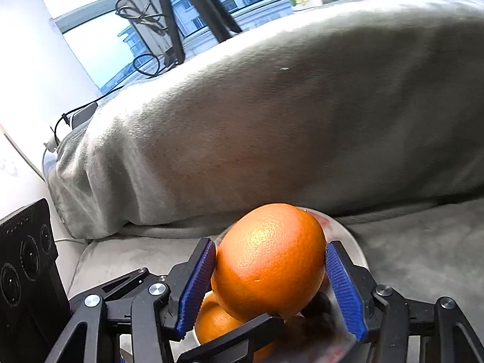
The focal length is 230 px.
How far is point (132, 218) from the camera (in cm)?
33.4
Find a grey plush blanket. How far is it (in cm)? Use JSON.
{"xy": [350, 106], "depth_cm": 14.3}
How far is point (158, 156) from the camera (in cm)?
19.5
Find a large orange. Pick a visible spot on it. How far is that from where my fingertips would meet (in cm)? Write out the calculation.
Where the fingertips would meet: pixel (269, 249), depth ≈ 12.9 cm
Large orange: pixel (271, 257), depth ≈ 10.4 cm
Forward = object depth - fingertip depth = 10.4 - 12.9 = -2.5 cm
Right of the fingertips ≈ 0.0 cm
Down from the fingertips ≈ -0.3 cm
Total distance = √(forward² + right² + down²) = √((-2.5)² + 0.0² + (-0.3)²) = 2.5 cm
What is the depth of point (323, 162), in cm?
18.4
